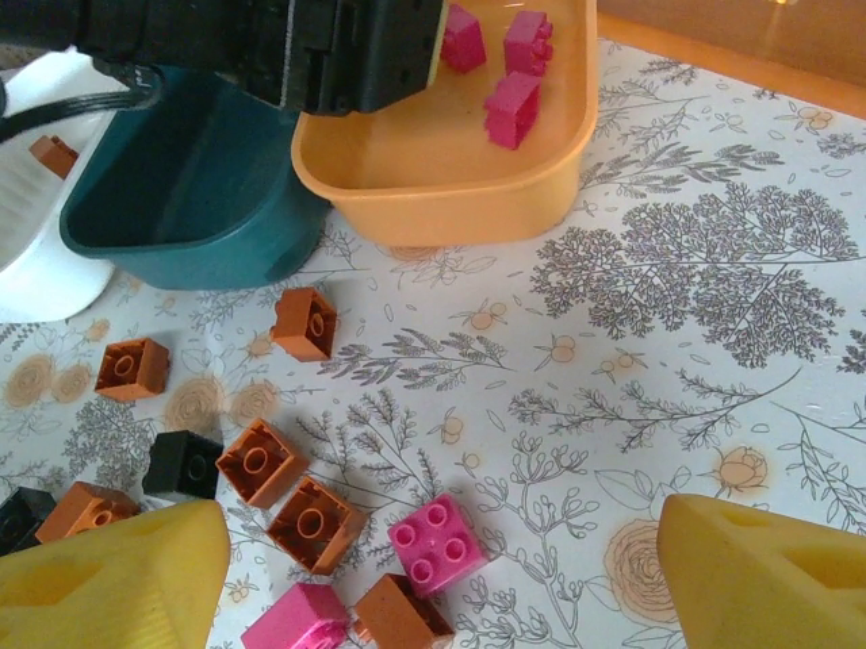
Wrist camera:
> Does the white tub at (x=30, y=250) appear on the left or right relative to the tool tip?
left
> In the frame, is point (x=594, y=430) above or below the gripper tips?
above
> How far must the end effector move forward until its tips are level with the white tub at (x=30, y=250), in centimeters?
23.9cm
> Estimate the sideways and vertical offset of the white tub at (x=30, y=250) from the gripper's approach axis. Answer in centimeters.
24.6cm left, 2.2cm down
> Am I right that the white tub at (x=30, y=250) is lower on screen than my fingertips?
no
